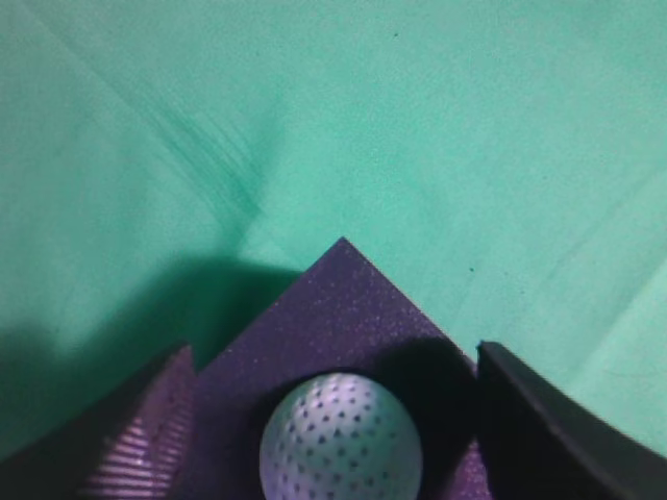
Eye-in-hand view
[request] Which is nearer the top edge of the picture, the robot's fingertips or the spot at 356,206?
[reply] The spot at 356,206.
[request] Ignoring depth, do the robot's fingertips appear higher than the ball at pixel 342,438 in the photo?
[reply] Yes.
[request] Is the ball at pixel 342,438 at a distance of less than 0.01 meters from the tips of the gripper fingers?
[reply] No.
